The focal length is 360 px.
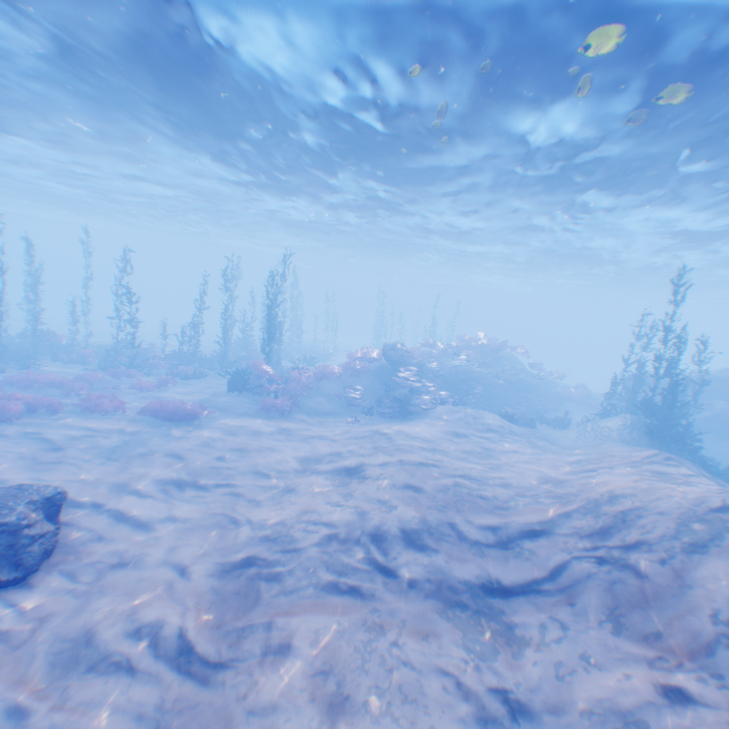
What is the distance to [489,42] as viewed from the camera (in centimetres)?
941

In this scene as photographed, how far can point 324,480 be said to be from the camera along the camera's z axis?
1072 cm

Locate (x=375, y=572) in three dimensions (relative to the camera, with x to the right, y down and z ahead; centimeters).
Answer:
(20, 392, 687)

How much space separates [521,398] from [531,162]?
560 inches

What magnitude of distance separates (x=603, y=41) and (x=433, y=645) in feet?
36.8

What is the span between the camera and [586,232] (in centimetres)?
2564

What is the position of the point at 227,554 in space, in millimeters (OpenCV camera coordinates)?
(-2843, 3929, 7551)

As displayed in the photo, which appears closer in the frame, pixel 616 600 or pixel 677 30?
pixel 616 600

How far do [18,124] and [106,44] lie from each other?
41.5 ft

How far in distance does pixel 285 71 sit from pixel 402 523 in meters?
13.8

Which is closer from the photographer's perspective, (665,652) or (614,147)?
(665,652)

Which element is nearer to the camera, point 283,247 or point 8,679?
point 8,679

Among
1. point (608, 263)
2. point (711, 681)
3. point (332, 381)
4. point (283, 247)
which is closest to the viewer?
point (711, 681)

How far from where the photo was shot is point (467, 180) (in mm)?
18828

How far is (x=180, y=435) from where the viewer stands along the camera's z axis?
1349 cm

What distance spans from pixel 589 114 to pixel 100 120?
20.7m

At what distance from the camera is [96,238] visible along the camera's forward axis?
75562 millimetres

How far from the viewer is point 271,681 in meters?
4.96

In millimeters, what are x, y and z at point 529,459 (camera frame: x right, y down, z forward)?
(5694, 3290, 12609)

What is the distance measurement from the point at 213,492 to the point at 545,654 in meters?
8.28

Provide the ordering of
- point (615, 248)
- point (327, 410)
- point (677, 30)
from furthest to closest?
point (615, 248) > point (327, 410) > point (677, 30)

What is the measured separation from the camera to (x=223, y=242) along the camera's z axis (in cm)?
5528

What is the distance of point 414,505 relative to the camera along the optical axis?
875 cm
